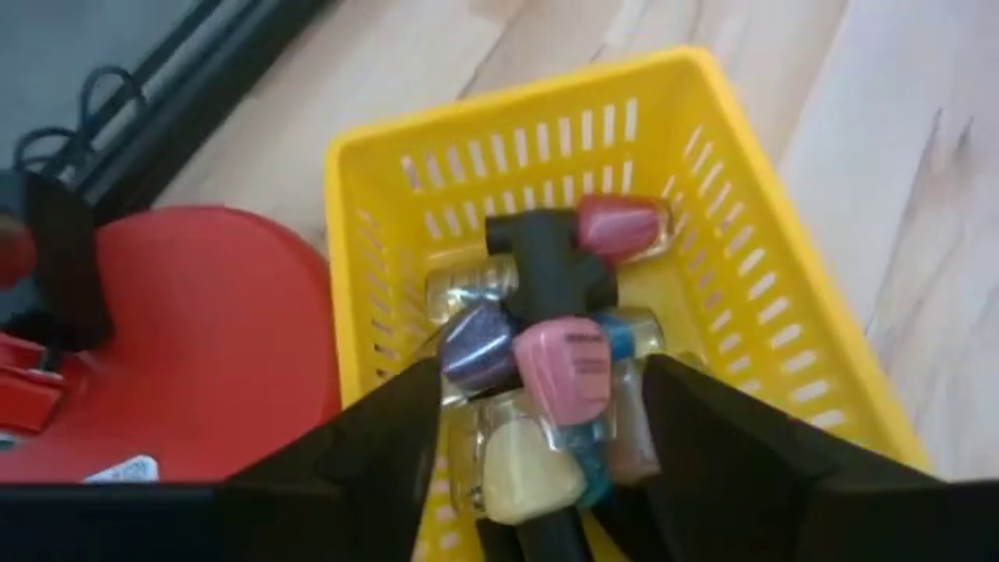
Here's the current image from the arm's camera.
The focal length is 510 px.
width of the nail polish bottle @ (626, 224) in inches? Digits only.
0.8

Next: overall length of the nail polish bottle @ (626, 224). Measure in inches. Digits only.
1.3

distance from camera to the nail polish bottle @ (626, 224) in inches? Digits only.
6.6

